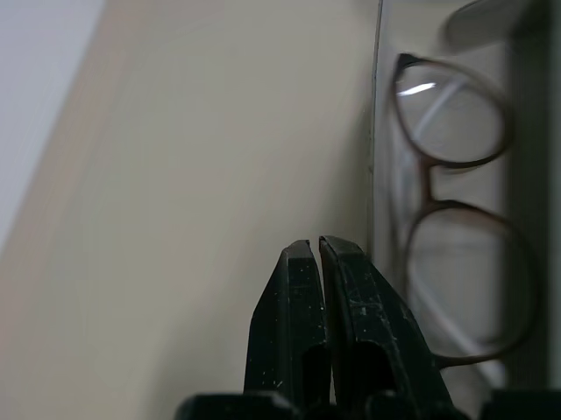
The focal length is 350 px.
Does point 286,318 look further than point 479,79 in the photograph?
No

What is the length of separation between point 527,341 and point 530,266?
26 mm

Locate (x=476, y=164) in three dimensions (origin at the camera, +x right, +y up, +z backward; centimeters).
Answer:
(7.8, 1.9, -13.6)

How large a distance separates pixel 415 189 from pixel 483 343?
0.06m

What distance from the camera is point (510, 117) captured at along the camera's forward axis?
0.436ft

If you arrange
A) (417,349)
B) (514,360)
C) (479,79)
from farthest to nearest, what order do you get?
(479,79)
(514,360)
(417,349)

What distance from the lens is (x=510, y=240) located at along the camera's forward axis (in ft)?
0.41

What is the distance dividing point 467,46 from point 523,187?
66mm

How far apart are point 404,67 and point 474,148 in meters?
0.05

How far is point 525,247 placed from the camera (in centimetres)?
12.1

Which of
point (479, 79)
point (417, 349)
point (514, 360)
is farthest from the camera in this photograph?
point (479, 79)

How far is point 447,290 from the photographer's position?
131 millimetres

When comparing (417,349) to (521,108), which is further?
(521,108)

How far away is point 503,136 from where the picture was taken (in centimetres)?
13.2

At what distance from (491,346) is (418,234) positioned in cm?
4.7

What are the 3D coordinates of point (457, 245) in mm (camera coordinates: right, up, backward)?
(69, -13, -134)

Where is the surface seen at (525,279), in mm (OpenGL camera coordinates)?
(85, -24, -118)

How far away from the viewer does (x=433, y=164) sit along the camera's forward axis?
0.14 m

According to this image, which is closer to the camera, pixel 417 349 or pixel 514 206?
pixel 417 349

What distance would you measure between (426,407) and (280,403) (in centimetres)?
2.4

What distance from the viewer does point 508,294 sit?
0.393 ft

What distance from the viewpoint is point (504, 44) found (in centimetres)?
14.4

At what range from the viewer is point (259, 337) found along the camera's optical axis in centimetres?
6.5
